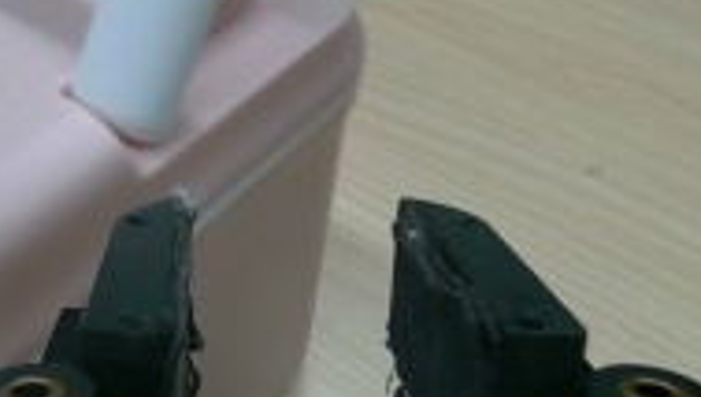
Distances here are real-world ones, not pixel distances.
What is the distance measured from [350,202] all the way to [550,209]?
82 mm

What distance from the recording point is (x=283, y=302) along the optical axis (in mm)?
228

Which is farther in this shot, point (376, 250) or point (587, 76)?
point (587, 76)

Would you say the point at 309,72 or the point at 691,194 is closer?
the point at 309,72

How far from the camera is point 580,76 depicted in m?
0.41

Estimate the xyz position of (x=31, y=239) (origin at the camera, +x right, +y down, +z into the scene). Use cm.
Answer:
(-5.0, 0.6, 12.0)

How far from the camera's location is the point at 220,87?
15.5 cm

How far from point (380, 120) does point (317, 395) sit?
0.14m

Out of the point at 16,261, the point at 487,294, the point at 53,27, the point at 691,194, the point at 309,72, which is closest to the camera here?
the point at 487,294

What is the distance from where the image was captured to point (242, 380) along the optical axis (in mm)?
232

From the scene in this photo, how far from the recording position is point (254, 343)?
223 mm

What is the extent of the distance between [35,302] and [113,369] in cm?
6.0

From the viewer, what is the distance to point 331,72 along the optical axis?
0.585ft

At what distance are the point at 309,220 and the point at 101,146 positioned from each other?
86 mm

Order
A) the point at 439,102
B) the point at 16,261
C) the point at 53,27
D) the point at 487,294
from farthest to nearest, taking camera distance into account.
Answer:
the point at 439,102 > the point at 53,27 > the point at 16,261 > the point at 487,294

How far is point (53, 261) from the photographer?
0.12 meters

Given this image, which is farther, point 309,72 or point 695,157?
point 695,157

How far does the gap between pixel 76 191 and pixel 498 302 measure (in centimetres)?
7.5

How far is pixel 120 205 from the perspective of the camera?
0.13 metres

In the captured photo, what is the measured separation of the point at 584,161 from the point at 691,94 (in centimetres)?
8.0

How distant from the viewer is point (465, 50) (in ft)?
1.38

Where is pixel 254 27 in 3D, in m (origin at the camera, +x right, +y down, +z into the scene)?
(-0.021, -0.036, 0.169)

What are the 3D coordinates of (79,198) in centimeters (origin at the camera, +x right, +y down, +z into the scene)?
(-4.4, 0.0, 12.7)
